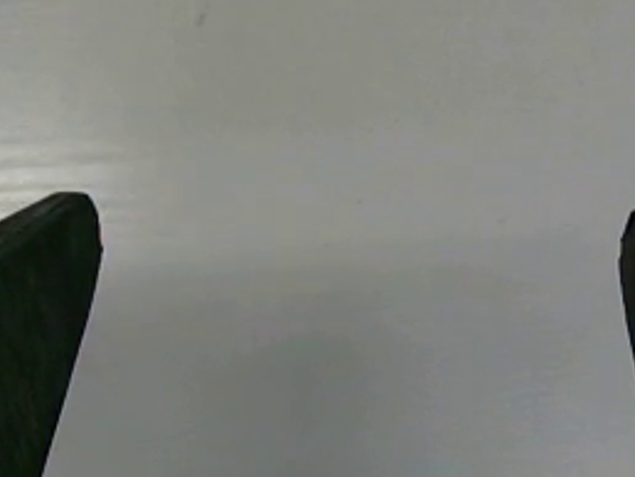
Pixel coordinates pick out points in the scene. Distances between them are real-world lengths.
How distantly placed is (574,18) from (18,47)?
21.2 cm

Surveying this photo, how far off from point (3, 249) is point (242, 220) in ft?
0.722

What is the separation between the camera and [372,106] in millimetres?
355

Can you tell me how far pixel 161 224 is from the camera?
33.5 centimetres

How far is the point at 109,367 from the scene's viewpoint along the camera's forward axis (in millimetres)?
329

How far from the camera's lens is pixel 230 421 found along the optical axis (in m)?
0.339

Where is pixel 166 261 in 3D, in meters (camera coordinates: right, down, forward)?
(-0.050, 0.007, 0.335)

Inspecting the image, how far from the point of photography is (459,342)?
362 millimetres

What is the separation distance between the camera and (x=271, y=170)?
34.5cm

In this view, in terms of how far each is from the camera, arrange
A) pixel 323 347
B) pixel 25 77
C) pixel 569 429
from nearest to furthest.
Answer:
pixel 25 77
pixel 323 347
pixel 569 429

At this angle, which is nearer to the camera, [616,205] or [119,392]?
[119,392]

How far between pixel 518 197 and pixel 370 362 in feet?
0.278

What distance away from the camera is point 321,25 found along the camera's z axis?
35.1 cm

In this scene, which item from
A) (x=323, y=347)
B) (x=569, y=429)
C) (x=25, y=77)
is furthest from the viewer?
(x=569, y=429)

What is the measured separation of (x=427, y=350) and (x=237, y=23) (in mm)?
137

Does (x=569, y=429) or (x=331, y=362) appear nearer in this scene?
(x=331, y=362)

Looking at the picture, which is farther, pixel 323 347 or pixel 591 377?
pixel 591 377

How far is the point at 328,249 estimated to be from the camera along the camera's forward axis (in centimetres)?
35.0

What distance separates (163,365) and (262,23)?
123mm

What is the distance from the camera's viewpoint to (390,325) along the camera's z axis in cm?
35.5

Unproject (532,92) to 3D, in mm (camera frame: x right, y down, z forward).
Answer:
(85, -58, 373)

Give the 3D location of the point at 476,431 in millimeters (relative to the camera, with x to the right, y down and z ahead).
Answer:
(59, 70, 363)

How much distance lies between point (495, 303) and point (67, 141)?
165 mm
